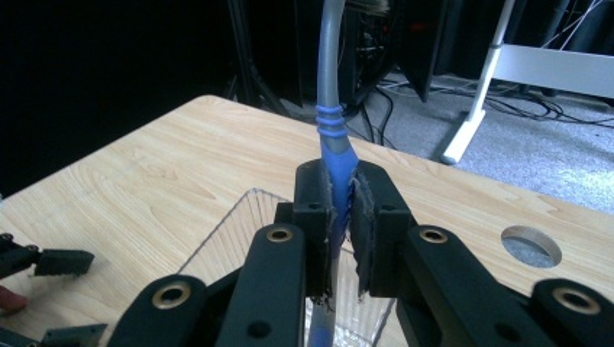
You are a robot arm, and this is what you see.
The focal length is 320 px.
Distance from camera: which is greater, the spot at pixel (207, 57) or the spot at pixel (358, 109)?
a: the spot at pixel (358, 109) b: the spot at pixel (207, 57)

a

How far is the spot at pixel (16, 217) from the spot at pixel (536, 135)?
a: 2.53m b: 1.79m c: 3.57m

b

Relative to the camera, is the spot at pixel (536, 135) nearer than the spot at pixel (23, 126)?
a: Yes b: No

b

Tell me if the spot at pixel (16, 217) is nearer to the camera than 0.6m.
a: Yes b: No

a

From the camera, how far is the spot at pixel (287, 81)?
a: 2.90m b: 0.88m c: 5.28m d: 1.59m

d

